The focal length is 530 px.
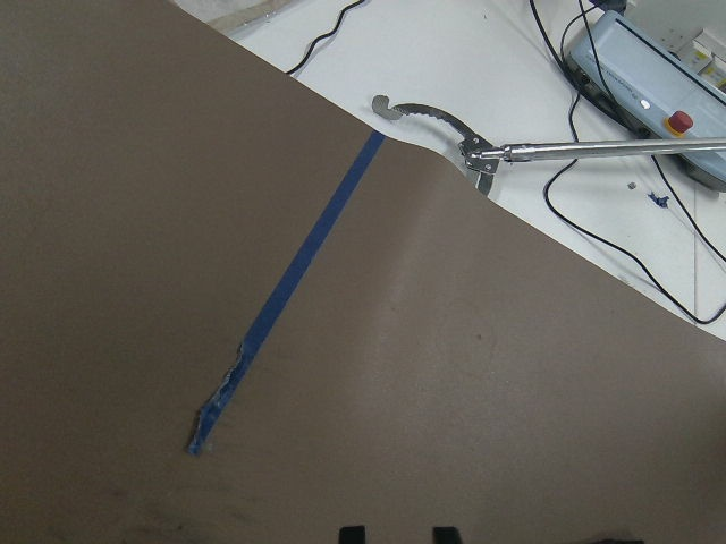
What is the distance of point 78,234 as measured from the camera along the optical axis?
27.4 centimetres

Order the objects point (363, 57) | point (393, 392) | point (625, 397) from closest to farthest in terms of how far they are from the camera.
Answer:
point (393, 392) → point (625, 397) → point (363, 57)

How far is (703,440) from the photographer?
366 mm

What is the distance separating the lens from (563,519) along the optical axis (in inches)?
11.71

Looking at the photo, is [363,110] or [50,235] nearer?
[50,235]

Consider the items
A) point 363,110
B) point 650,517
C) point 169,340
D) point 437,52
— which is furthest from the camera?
point 437,52

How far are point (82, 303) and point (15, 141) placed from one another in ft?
0.343

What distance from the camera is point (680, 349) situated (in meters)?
0.401

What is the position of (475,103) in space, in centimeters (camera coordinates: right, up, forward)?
(13.5, 20.7, 63.6)

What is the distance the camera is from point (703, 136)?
71.3 cm

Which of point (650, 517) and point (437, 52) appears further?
point (437, 52)

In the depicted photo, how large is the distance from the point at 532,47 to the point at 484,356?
1.916 feet

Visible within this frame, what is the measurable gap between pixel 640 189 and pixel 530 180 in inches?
7.01

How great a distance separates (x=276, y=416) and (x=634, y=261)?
0.496m

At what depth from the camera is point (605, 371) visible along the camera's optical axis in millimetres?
363

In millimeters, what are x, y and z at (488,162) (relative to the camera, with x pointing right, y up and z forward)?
(131, 119, 556)

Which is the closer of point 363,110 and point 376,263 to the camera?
point 376,263

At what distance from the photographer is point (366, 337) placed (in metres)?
0.307

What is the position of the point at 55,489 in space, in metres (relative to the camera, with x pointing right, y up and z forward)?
(-0.128, -0.089, 0.219)

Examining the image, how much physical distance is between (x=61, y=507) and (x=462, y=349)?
0.222 meters

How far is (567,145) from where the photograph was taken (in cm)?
59.5

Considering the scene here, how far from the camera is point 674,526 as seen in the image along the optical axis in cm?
32.3

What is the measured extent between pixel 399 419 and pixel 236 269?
124 mm
